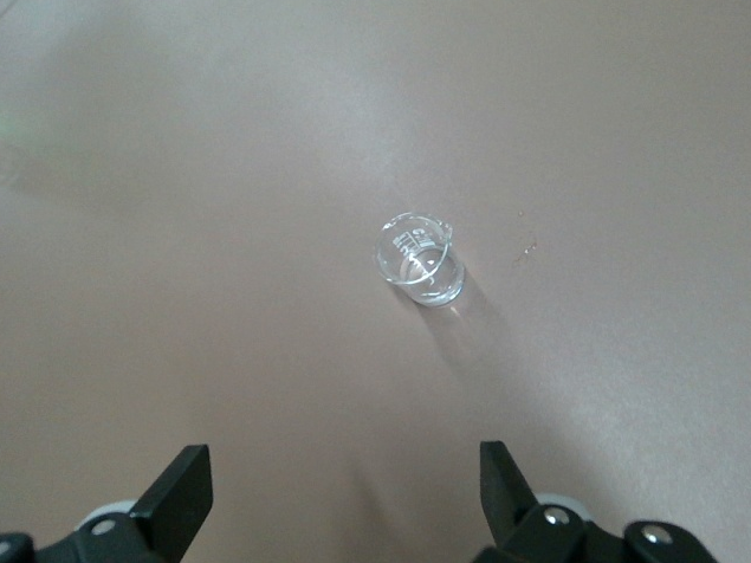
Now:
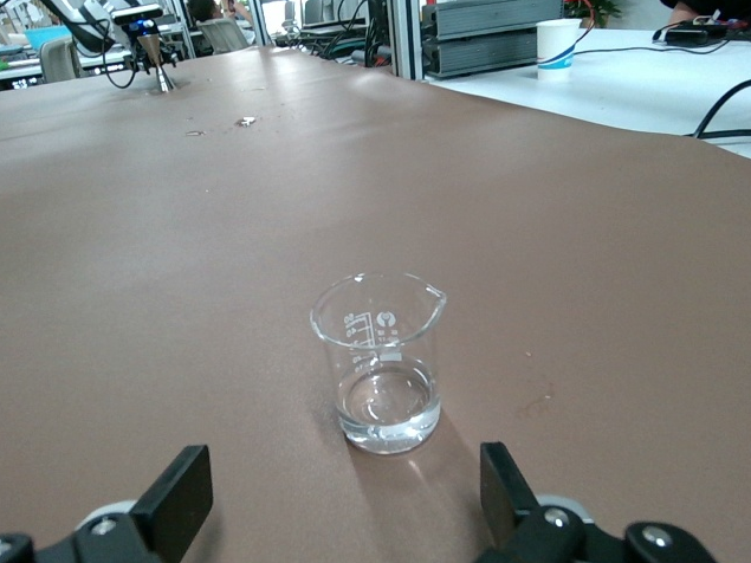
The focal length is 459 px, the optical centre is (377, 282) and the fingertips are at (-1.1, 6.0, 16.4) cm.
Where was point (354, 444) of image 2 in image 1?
[419, 303]
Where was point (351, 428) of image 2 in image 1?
[416, 296]
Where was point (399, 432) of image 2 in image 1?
[445, 297]
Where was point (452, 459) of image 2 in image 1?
[475, 302]
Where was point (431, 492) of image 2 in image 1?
[465, 324]
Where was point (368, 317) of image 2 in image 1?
[407, 233]
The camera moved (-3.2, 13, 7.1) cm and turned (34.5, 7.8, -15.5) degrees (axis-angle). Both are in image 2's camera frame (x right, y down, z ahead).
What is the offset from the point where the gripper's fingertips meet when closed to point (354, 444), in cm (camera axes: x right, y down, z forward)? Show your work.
Same point in image 1: (419, 303)
Lens distortion: small
Without the rotation = (419, 303) rotated by (-34.5, -7.8, 15.5) degrees = (304, 630)
Disparity in y = 630 - 444 = 186 px
Pixels from centre = 630 - 282 = 348 px
Depth = (focal length * move down - pixels from centre * move ahead) / disparity = (459 * 13 - 348 * 7.1) / 186 = (5967 - 2470.8) / 186 = 3496.2 / 186 = 18.8 cm
Right of the camera = (x - centre x) * depth / focal length = (354 - 377) * 18.8 / 459 = -0.9 cm
Down from the camera = (y - centre y) * depth / focal length = (444 - 282) * 18.8 / 459 = 6.6 cm
From the fingertips = (right, down, depth) - fingertips = (-0.9, 6.6, 18.8) - (-1.1, 6.0, 16.4) = (0.2, 0.6, 2.4) cm
Would the fingertips close on that exact spot? no
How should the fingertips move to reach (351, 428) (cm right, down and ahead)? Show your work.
Same point in image 1: (416, 296)
Lens distortion: small
Without the rotation = (416, 296) rotated by (-34.5, -7.8, 15.5) degrees = (303, 618)
Disparity in y = 618 - 428 = 190 px
Pixels from centre = 618 - 282 = 336 px
Depth = (focal length * move down - pixels from centre * move ahead) / disparity = (459 * 13 - 336 * 7.1) / 190 = (5967 - 2385.6) / 190 = 3581.4 / 190 = 18.8 cm
Right of the camera = (x - centre x) * depth / focal length = (351 - 377) * 18.8 / 459 = -1.1 cm
Down from the camera = (y - centre y) * depth / focal length = (428 - 282) * 18.8 / 459 = 6.0 cm
From the fingertips = (right, down, depth) - fingertips = (-1.1, 6.0, 18.8) - (-1.1, 6.0, 16.4) = (0.0, 0.0, 2.4) cm
Would the fingertips close on that exact spot? no
